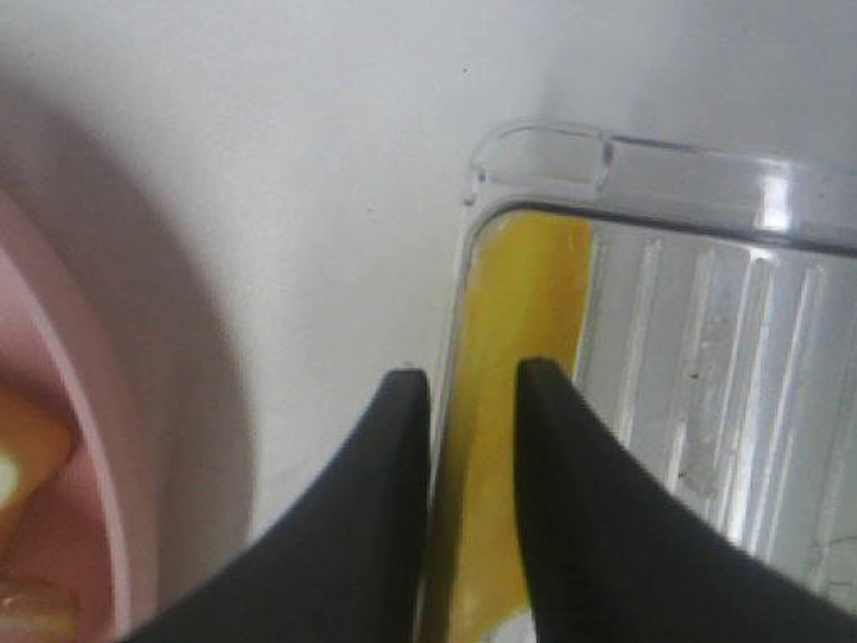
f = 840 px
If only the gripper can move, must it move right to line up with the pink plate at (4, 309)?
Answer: nope
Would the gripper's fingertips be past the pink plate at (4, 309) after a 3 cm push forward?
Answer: nope
